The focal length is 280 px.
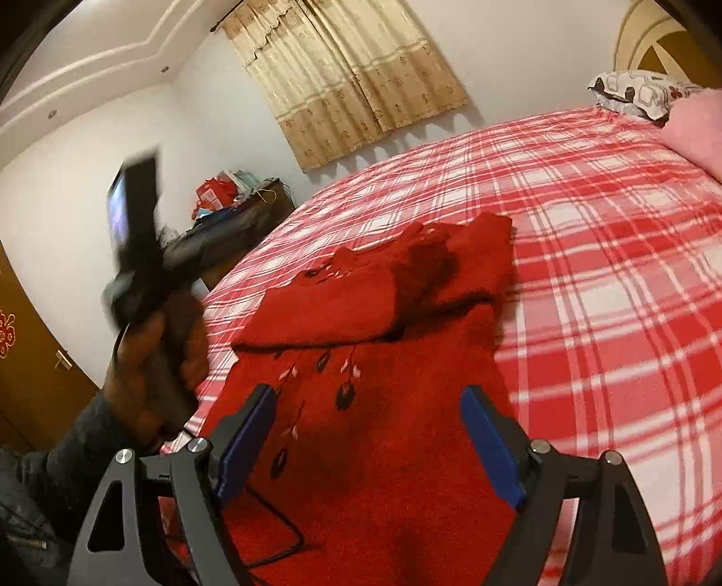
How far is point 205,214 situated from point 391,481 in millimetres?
2411

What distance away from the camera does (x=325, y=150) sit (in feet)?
6.94

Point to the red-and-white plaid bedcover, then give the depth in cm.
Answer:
(595,225), 23.9 cm

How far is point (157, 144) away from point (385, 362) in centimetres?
294.8

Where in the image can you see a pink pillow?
(701, 128)

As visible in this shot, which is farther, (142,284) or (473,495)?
(142,284)

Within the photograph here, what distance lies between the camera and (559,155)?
0.43 meters

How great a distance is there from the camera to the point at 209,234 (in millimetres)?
175

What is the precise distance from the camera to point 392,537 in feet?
0.39

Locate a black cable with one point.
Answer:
[300, 541]

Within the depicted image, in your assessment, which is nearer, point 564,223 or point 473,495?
point 473,495

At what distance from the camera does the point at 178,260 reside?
0.16 metres

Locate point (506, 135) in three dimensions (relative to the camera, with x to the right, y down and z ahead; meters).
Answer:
(0.470, -0.525, 0.735)

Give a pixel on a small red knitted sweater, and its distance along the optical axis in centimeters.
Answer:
(387,455), 16.6 centimeters

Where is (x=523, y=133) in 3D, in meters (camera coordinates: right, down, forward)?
(0.496, -0.506, 0.674)

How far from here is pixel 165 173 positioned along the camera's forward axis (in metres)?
1.97

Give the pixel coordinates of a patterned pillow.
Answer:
(641, 91)

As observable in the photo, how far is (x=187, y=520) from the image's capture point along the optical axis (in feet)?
0.13

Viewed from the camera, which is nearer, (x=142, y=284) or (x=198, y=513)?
(x=198, y=513)

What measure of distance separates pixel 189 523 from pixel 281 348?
12.27 inches

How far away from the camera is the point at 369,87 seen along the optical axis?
1654 millimetres

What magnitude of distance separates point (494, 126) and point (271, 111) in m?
1.96
